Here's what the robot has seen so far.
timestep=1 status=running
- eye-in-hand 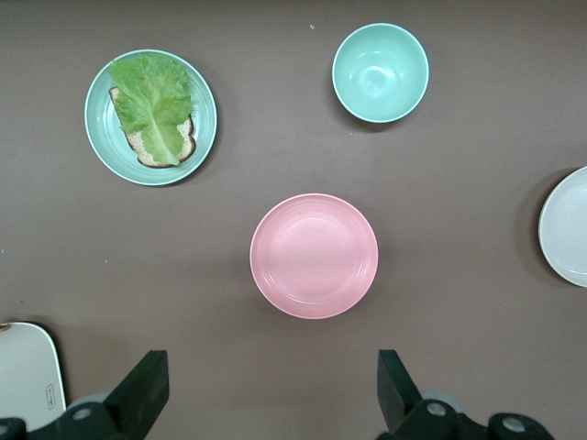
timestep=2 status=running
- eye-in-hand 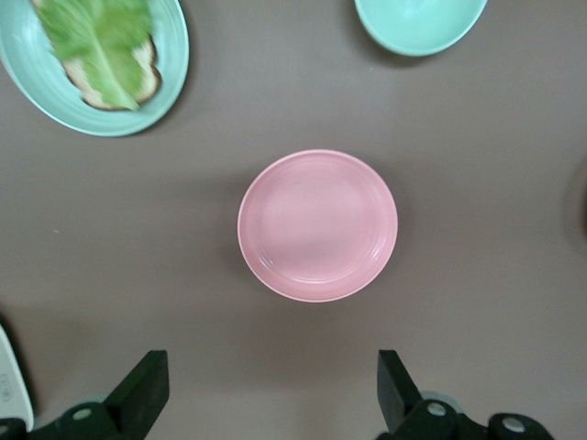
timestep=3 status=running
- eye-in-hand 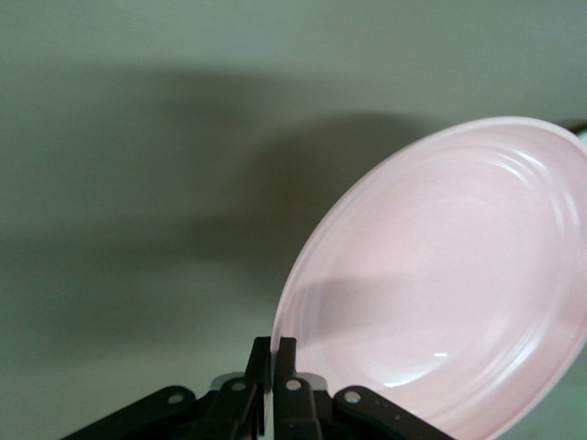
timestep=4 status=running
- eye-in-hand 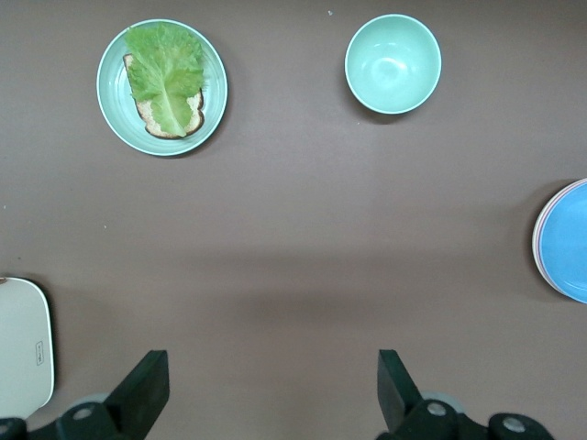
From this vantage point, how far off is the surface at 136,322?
~60.6 cm
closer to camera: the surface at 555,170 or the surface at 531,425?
the surface at 531,425
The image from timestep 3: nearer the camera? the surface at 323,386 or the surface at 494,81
the surface at 323,386
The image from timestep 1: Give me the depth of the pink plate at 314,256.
~56.9 cm
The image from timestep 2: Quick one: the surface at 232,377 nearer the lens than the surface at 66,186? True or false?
false
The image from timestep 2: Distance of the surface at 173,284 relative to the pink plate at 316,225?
~21.2 cm
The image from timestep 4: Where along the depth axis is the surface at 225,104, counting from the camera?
~55.3 cm
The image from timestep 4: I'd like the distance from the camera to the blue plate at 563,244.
~55.3 cm
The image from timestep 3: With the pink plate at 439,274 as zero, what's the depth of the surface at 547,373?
~2.7 cm
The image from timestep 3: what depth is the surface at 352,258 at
~14.7 cm
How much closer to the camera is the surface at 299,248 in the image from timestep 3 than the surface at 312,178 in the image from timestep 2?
13.3 cm
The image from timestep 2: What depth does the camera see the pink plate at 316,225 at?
~45.8 cm
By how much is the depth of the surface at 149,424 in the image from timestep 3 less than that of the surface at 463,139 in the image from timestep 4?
45.6 cm
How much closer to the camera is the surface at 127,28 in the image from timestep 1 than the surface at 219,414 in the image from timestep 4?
8.2 cm
